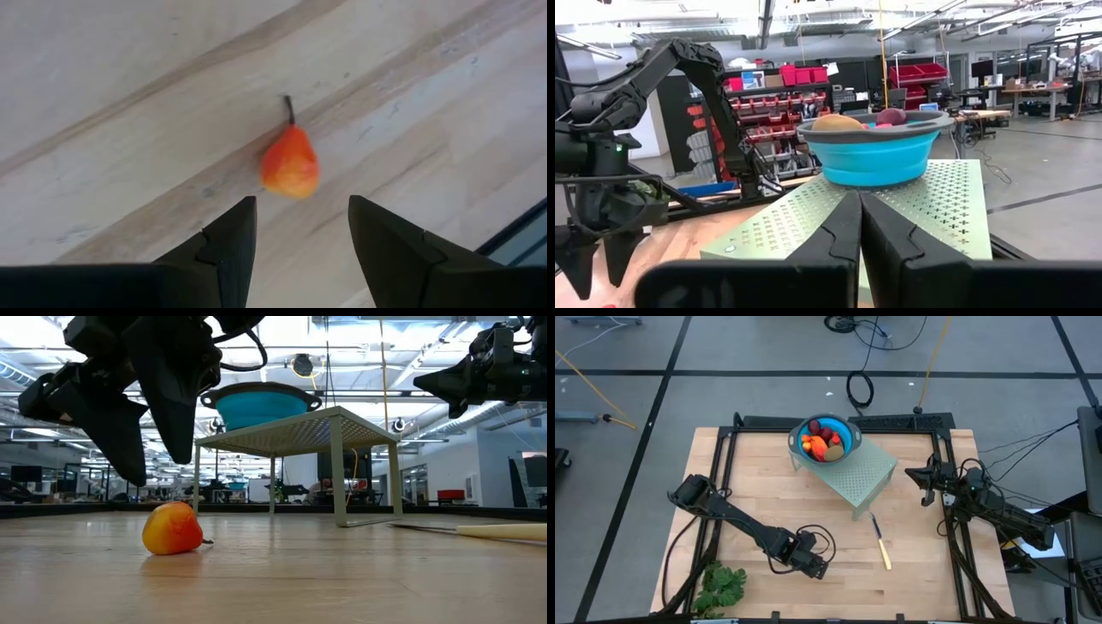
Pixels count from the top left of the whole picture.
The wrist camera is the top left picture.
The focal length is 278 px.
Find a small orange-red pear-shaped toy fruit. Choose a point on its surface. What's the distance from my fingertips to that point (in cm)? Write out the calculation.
Where the fingertips would meet: pixel (301, 205), depth: about 11.0 cm
Small orange-red pear-shaped toy fruit: pixel (291, 164), depth: about 12.6 cm
Ahead = object depth - fingertip depth = 12.6 - 11.0 = 1.6 cm
Right of the fingertips: about -0.3 cm
Down from the fingertips: about -1.5 cm
Straight-line distance = sqrt(ahead^2 + right^2 + down^2) = sqrt(1.6^2 + (-0.3)^2 + (-1.5)^2) = 2.2 cm
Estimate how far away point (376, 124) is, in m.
0.17
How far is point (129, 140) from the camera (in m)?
0.12
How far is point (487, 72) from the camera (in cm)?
18.4
